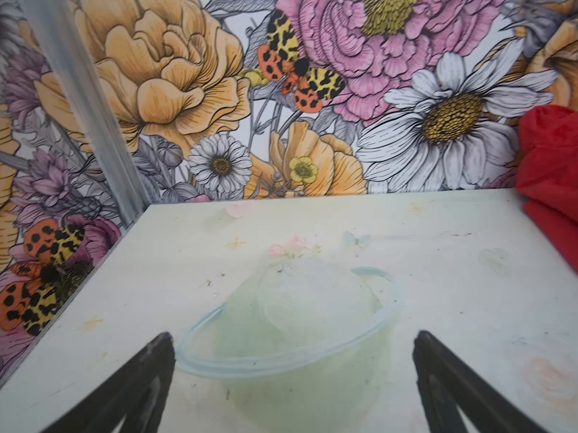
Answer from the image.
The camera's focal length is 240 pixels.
How far does pixel 430,93 lie from the point of view of this shot?
Options: 0.415 m | 0.115 m | 0.219 m | 0.061 m
-> 0.415 m
Say the depth of pixel 61,411.
Options: 0.411 m | 0.235 m
-> 0.235 m
How long would a straight line from pixel 61,411 to pixel 34,311 be?
Options: 0.327 m | 0.182 m | 0.101 m
-> 0.182 m
Tell me the distance from the viewpoint to pixel 568,156.
Options: 0.363 m | 0.545 m | 0.160 m | 0.241 m
-> 0.363 m
